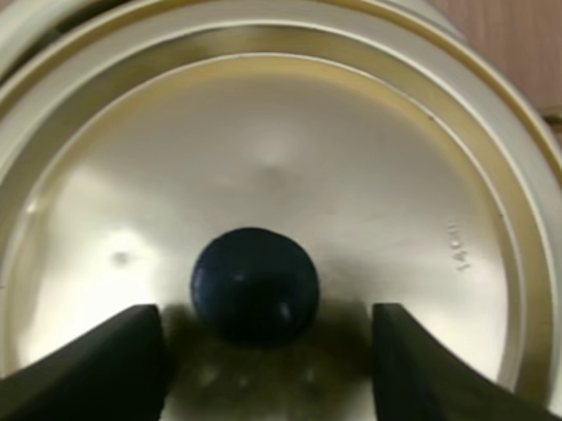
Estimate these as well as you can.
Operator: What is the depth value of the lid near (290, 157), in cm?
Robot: 13.9 cm
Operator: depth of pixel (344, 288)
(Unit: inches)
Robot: 5.4 in
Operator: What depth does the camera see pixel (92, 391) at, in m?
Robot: 0.097 m
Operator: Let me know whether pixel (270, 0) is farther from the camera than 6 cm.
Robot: yes
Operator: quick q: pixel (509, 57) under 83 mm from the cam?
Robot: no
